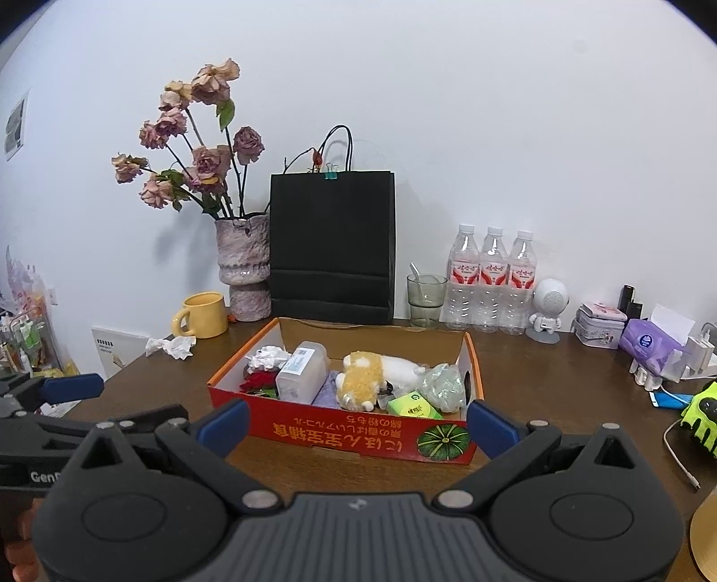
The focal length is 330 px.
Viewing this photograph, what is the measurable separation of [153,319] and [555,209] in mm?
1208

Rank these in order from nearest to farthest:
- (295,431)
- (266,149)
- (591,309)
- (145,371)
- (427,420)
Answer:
(427,420) < (295,431) < (145,371) < (591,309) < (266,149)

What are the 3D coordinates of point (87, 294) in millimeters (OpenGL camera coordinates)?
(-1117, 116, -1030)

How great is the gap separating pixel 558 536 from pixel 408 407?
1.254 feet

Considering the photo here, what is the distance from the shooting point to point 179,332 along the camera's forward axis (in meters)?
0.62

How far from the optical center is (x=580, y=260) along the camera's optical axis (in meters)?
0.63

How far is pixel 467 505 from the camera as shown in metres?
0.05

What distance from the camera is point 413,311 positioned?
712 millimetres

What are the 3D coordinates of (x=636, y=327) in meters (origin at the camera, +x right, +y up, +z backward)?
(0.548, -0.010, -0.491)

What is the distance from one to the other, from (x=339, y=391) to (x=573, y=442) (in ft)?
1.22

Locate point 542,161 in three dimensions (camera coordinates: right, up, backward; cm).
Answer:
(39.2, 34.4, -57.4)

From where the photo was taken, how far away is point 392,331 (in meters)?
0.55

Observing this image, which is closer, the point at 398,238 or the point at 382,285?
the point at 382,285

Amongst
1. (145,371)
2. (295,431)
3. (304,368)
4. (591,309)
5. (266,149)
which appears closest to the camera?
(295,431)

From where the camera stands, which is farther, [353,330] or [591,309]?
[591,309]

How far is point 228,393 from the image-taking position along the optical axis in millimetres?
371

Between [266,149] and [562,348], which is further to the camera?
[266,149]

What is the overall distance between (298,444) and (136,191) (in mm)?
937

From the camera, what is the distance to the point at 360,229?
2.015 feet

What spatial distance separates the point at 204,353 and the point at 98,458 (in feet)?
1.96

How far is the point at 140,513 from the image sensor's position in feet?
0.14

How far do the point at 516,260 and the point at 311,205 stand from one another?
0.43 metres

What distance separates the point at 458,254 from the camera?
660 mm
